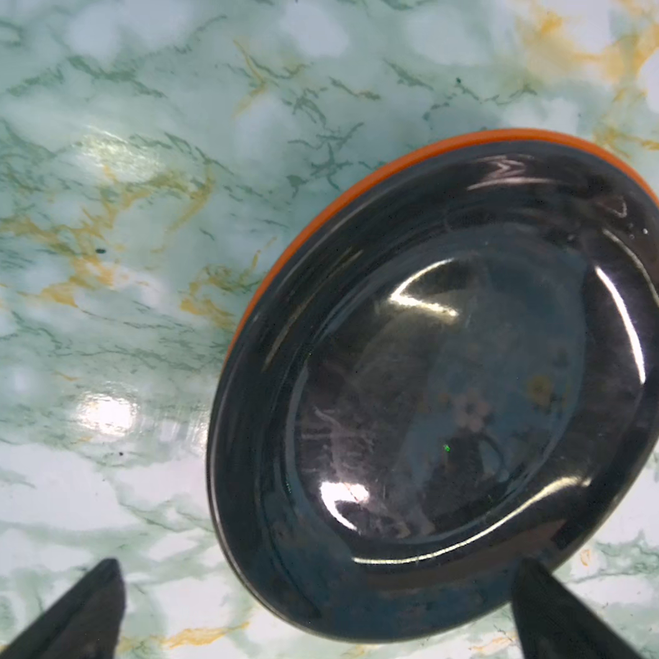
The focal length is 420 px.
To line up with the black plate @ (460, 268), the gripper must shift right.
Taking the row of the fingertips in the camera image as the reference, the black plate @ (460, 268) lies above it.
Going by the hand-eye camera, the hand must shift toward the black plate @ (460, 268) up.
